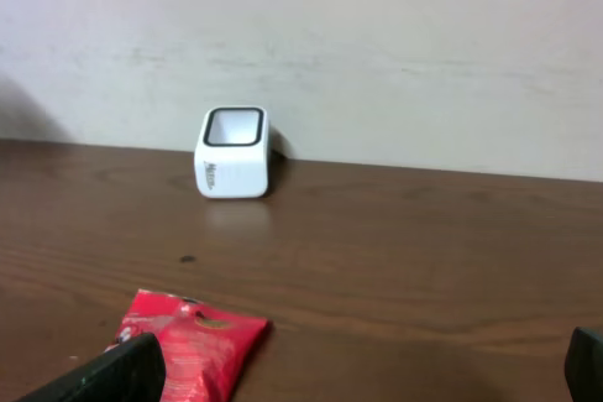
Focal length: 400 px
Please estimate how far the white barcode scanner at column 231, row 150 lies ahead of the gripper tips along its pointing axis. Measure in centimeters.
39.9 centimeters forward.
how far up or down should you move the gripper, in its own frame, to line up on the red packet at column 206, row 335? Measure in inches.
The up/down offset of the red packet at column 206, row 335 from the tool axis, in the gripper frame, is 4.4 inches down.
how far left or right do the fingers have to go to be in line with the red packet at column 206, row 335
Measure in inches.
4.1 inches left, approximately.
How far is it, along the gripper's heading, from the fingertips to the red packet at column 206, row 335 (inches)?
Roughly 5.6 inches.
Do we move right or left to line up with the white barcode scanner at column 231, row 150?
Left.
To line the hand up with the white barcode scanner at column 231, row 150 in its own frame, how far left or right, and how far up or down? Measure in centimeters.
It's 15.5 centimeters left and 5.1 centimeters down in the gripper's frame.
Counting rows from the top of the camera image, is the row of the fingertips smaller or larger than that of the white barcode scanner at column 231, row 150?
The row number is larger for the fingertips.
